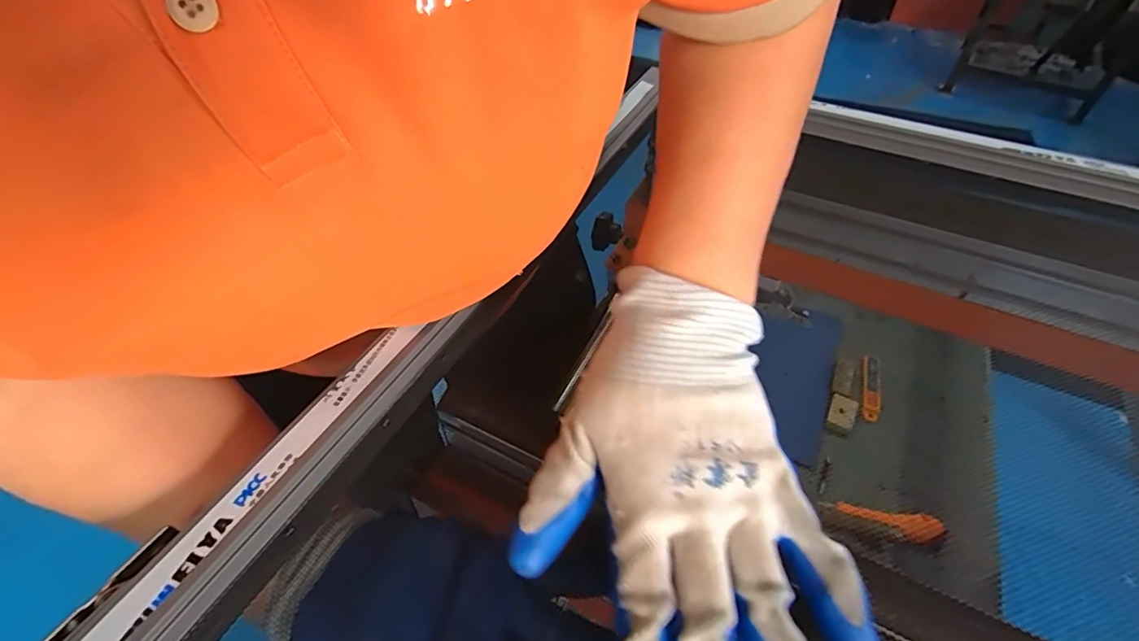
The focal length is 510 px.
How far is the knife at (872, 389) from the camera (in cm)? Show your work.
Opposite edges: (871, 356), (870, 423)
True size parallel to the image plane ≈ 10.9 cm
Size in the image = √((871 - 870)² + (423 - 356)²) = 67 px
Distance = focal length × true size / size in the image = 510 × 10.9 / 67 = 83.0 cm
